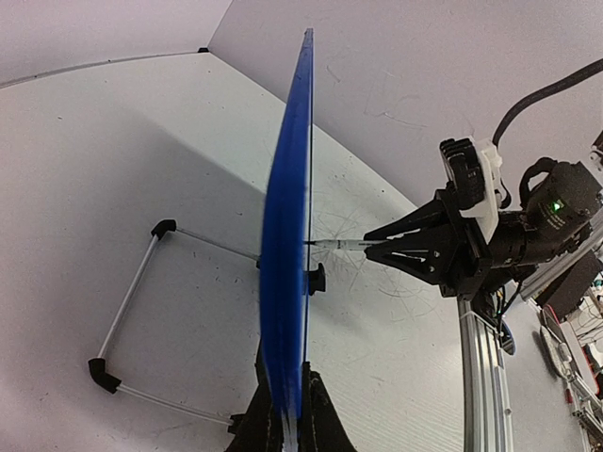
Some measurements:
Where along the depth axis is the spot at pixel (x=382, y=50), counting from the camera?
Around 594 millimetres
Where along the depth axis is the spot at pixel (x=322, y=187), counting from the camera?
Around 494 millimetres
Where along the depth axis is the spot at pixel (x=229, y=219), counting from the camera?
Around 335 millimetres
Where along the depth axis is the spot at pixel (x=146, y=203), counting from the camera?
Around 286 millimetres
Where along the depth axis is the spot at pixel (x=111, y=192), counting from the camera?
Around 269 millimetres
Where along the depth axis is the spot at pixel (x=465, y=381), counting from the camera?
Around 354 millimetres
